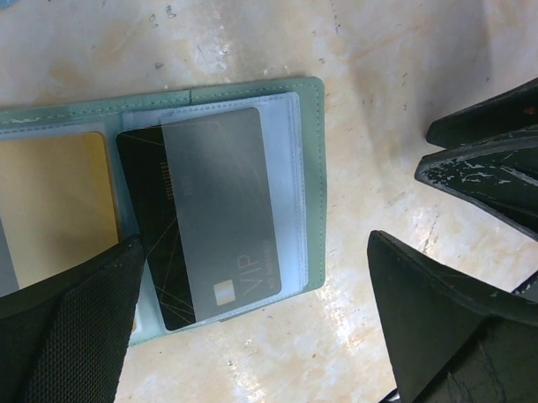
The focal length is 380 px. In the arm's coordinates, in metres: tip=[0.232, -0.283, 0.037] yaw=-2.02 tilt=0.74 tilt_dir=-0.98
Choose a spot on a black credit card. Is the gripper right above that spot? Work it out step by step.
Black credit card: at (198, 187)
Going straight down, the gripper lands at: (242, 227)
Offset right in the image ≈ -0.018 m
Offset up in the image ≈ 0.019 m
Image right, in the arm's axes = (cos(yaw), sin(yaw)) = (cos(-2.02), sin(-2.02)) = (-0.434, -0.901)
Image up, in the arm's axes = (-sin(yaw), cos(yaw)) = (0.901, -0.434)
Move = offset right × image right + offset up × image up = -0.018 × (-0.434, -0.901) + 0.019 × (0.901, -0.434) = (0.025, 0.008) m
Target = tip + move = (0.232, -0.283) + (0.025, 0.008) = (0.257, -0.275) m
Length of the move = √(0.025² + 0.008²) = 0.026 m
Lined up (within 0.02 m)? 0.026 ≥ 0.02, so no
